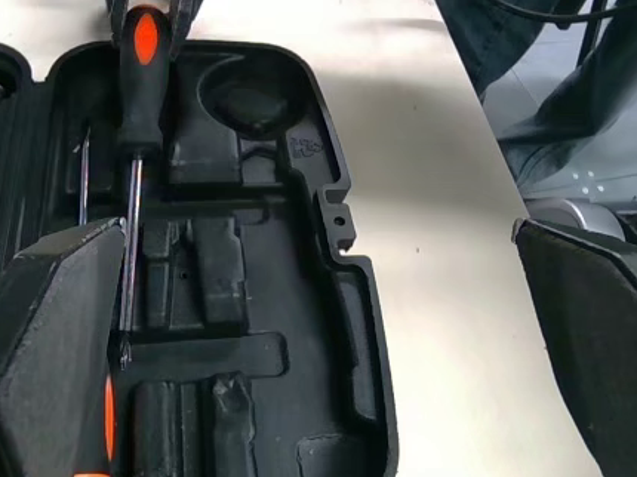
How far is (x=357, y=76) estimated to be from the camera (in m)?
0.354

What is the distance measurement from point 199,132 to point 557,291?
0.213m

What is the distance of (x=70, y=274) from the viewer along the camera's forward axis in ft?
0.247

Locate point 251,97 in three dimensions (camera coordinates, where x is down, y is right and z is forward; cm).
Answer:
(-7.4, -3.6, 30.3)

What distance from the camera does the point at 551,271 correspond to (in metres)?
0.096

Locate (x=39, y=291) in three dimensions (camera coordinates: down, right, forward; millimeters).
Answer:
(6, -33, 68)

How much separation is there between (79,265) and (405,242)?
223 mm

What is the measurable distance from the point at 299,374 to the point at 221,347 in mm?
32

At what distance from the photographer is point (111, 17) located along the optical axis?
27.5cm

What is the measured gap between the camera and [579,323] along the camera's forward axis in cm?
8.8

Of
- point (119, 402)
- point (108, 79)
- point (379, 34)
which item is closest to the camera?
point (119, 402)

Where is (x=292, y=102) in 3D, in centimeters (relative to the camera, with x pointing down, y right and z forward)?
(-7.1, -1.4, 30.4)

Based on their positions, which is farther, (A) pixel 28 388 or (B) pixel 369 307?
(B) pixel 369 307

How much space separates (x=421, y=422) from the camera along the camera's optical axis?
24.0cm

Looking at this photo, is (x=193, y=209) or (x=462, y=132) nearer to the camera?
(x=193, y=209)

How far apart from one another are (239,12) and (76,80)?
0.128m

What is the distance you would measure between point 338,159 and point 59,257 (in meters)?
0.210

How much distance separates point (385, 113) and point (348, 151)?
0.040m

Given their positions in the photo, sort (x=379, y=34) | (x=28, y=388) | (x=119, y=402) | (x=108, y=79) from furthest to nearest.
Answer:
(x=379, y=34), (x=108, y=79), (x=119, y=402), (x=28, y=388)

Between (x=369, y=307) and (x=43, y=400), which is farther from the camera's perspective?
(x=369, y=307)

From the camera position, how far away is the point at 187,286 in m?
0.236

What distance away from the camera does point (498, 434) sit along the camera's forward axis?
0.244m

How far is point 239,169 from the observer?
0.272 meters
